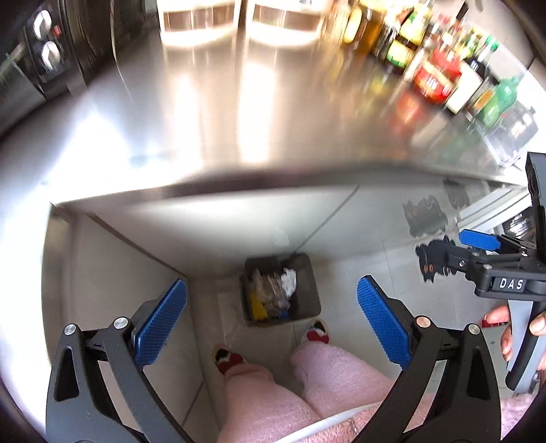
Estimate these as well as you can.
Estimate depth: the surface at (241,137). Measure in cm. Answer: 15.6 cm
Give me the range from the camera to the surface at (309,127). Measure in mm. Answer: 174 mm
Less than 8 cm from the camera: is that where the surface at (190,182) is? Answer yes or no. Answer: no
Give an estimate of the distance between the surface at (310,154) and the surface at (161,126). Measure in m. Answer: 0.129 m
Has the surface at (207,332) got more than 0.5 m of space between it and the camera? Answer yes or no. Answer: yes
